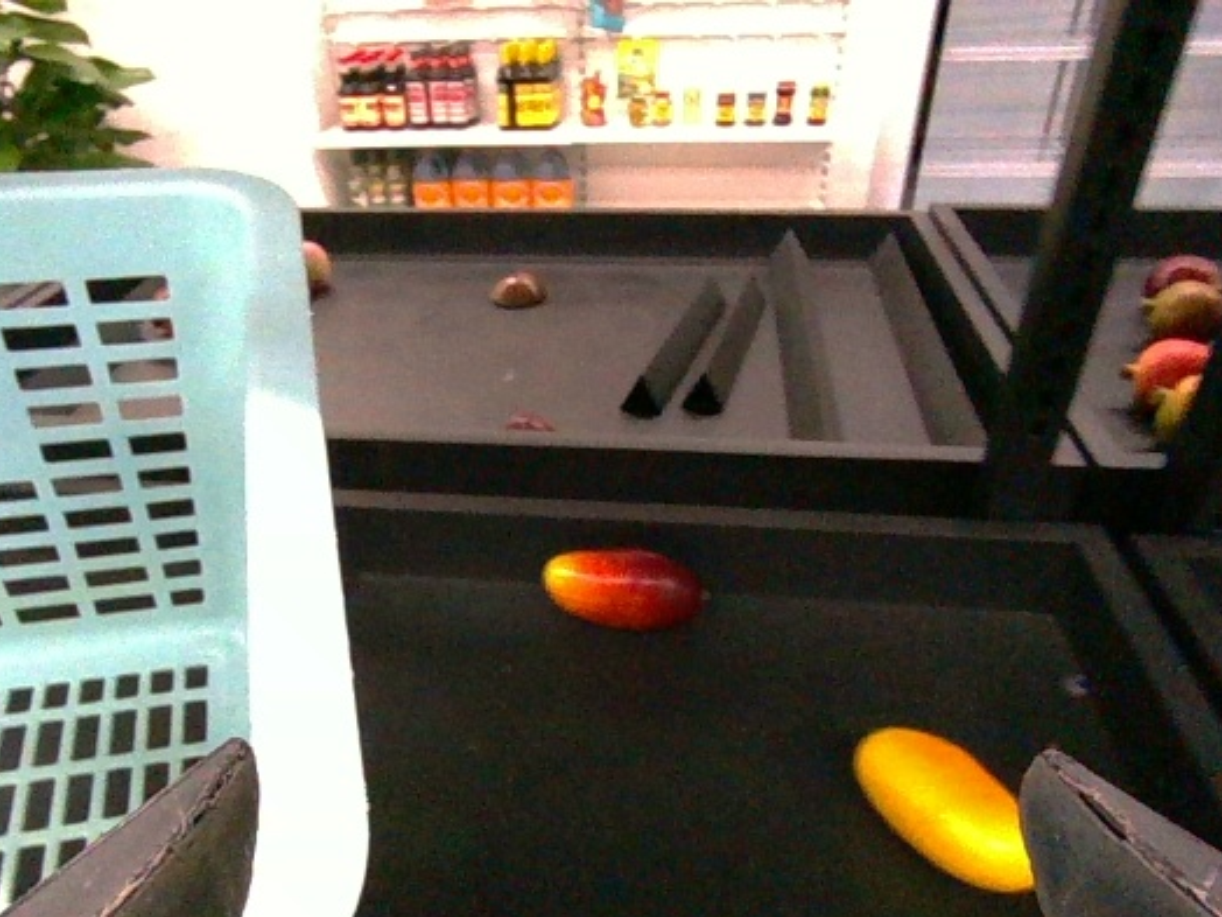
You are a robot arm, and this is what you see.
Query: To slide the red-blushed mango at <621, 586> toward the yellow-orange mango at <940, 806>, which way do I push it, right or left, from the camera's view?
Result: right
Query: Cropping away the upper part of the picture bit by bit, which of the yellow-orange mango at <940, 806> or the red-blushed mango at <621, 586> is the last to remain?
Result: the yellow-orange mango
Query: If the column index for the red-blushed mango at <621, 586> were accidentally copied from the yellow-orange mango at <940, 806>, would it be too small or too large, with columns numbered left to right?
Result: too large
